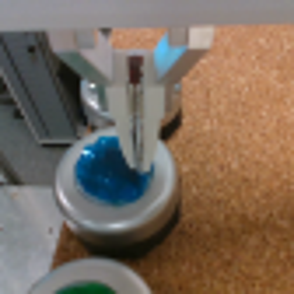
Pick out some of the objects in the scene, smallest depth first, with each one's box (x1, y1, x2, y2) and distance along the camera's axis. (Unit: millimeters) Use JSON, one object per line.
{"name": "blue paint", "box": [74, 136, 154, 206], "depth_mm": 191}
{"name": "grey metal frame", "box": [0, 32, 77, 144], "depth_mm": 1656}

